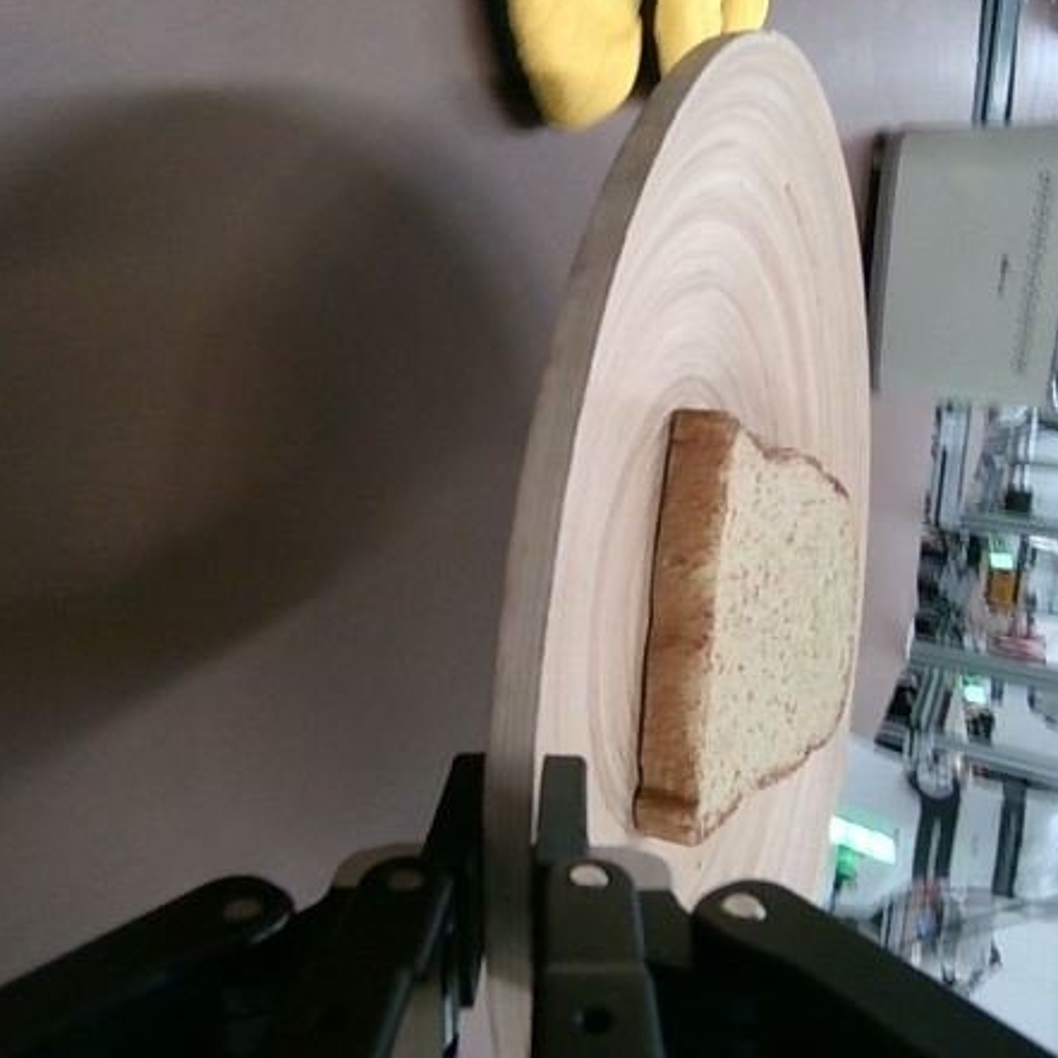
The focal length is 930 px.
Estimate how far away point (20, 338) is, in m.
0.178
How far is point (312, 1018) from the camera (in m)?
0.085
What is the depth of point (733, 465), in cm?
24.7
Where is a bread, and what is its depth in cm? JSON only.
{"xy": [755, 554], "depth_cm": 26.3}
